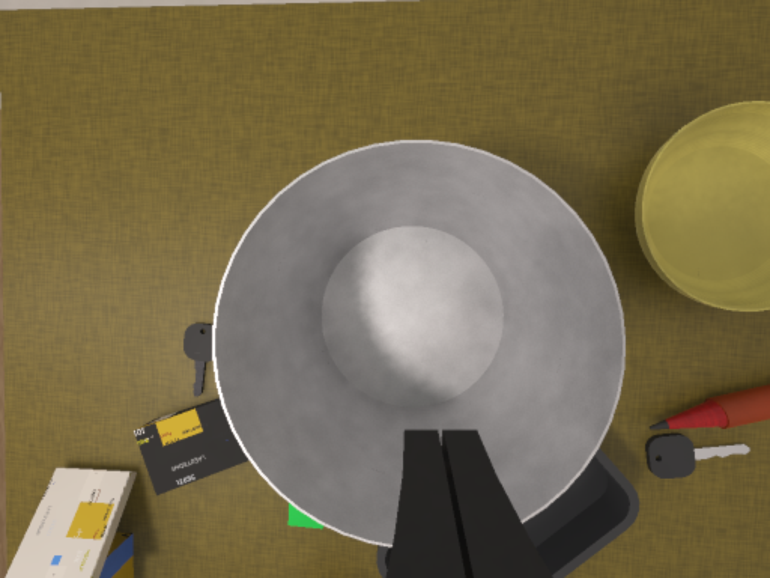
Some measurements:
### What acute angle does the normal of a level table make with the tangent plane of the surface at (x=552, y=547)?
about 1 degree

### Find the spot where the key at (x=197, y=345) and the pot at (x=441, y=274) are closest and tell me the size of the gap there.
about 6.8 centimetres

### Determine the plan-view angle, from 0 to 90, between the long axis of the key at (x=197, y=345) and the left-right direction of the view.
about 82 degrees

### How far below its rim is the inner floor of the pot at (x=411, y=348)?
about 10.4 centimetres

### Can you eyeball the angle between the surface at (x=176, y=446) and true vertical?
about 80 degrees

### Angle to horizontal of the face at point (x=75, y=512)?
about 34 degrees

